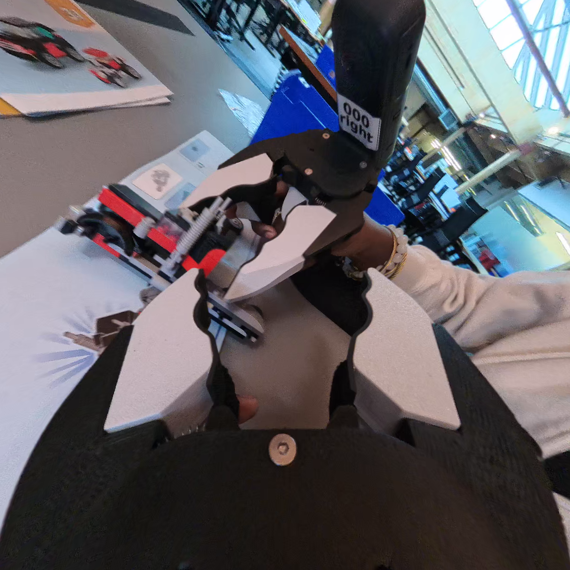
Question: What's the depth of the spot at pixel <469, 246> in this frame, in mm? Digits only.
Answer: 4818

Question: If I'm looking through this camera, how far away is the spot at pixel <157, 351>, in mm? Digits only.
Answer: 76

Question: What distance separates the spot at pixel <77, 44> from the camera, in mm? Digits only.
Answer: 242

